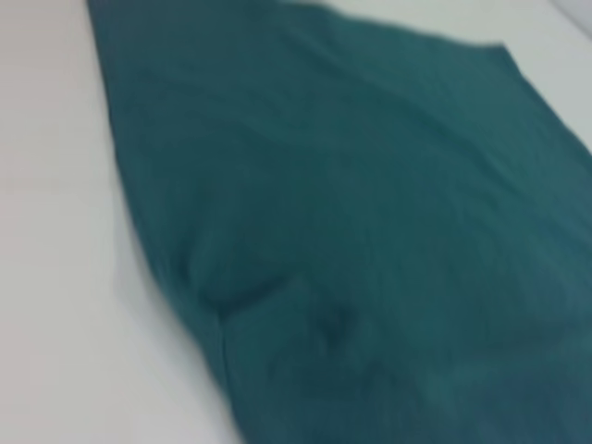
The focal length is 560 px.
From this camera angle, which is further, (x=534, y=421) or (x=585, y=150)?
(x=585, y=150)

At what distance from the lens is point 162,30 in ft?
1.65

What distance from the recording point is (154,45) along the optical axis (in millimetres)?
480

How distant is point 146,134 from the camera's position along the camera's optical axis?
398 mm

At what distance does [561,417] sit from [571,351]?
0.200ft

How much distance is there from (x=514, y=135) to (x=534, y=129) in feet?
0.14

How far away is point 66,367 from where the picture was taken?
0.27 metres

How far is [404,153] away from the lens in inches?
19.82

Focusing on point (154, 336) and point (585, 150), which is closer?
point (154, 336)

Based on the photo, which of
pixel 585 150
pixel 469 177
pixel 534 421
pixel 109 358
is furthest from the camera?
pixel 585 150

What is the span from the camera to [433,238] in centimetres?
43.4

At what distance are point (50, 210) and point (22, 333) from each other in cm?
8.2

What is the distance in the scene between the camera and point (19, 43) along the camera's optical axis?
1.384 ft

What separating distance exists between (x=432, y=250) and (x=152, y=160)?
21.3 cm

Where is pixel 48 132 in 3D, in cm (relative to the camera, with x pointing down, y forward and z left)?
(-6.0, 36.8, 15.6)

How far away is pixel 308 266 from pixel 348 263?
32 millimetres

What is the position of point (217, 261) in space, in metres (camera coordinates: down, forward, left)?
(0.022, 0.342, 0.044)

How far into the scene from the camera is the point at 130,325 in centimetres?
29.4

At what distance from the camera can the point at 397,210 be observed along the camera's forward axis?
1.448 feet

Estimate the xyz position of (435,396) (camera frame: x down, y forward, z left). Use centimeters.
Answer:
(10.0, 33.0, -8.4)

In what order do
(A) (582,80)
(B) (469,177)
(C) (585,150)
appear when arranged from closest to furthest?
(B) (469,177) → (C) (585,150) → (A) (582,80)

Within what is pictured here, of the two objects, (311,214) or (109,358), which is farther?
(311,214)

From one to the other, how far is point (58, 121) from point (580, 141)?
1.825 feet
